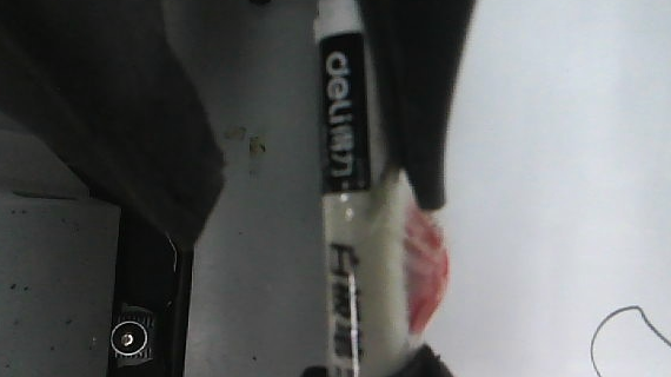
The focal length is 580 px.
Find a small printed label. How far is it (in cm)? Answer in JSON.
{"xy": [345, 164], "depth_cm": 10.4}
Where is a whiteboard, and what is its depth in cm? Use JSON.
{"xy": [597, 150], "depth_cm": 32.6}
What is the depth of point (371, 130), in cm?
10.4
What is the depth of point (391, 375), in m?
0.105
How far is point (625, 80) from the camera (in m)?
0.317
